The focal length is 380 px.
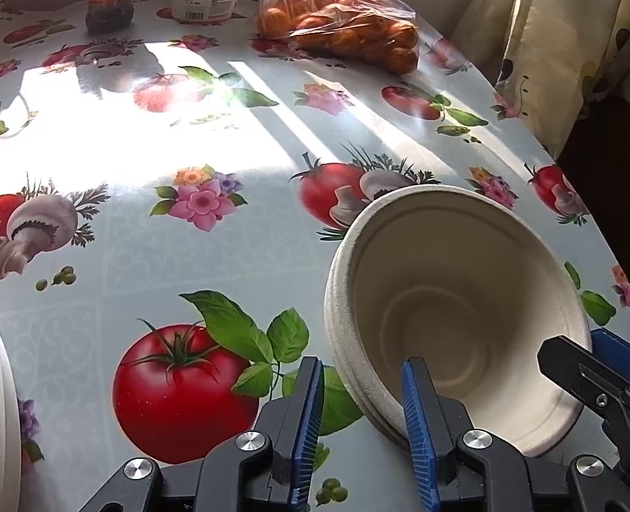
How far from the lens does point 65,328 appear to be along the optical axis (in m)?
0.16

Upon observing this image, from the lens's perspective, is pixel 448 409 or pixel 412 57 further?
pixel 412 57

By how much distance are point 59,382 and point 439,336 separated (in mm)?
192

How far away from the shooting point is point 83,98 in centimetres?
26.6

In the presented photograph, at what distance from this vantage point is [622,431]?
3.31 inches

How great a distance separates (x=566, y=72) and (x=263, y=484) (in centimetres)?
63.9

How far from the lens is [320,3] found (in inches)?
14.73

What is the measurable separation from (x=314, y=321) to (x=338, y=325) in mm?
70

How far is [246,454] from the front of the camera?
0.07m

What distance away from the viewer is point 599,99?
2.304 ft

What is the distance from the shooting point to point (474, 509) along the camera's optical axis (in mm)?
56

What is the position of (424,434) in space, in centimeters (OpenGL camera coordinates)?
(2.4, -4.0, -7.5)

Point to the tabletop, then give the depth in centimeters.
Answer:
(130,181), 22.1 centimeters

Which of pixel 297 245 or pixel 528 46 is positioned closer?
pixel 297 245

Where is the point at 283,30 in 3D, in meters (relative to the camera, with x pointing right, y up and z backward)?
(-0.044, 0.263, -0.382)

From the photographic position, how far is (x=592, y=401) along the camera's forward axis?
0.11 meters

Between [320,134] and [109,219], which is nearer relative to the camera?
[109,219]

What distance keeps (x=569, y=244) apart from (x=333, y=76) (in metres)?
0.29
